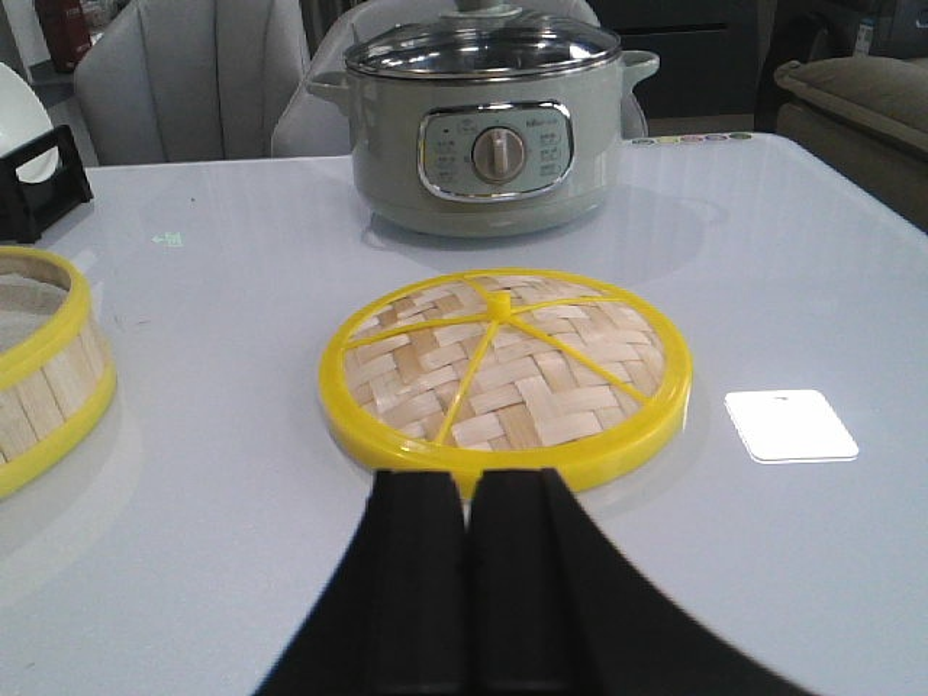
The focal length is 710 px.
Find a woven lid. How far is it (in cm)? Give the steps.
Location: (505, 369)
Opposite edges: (319, 391), (691, 372)
Apparent size = sqrt((691 - 319)^2 + (391 - 372)^2) = 372 px
Real size ≈ 21.0 cm
Distance = focal length * real size / apparent size = 710 * 21.0 / 372 = 40.1 cm
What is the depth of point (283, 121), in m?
0.91
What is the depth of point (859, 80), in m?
1.37
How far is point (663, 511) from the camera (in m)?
0.34
